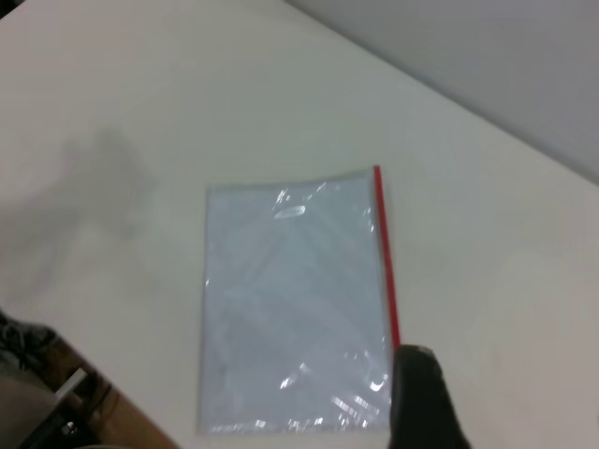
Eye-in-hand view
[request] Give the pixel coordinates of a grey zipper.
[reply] grey zipper not found
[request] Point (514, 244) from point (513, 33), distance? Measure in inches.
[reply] 9.8 inches
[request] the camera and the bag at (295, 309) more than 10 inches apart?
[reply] yep
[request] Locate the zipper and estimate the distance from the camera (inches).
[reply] (386, 262), 27.7 inches
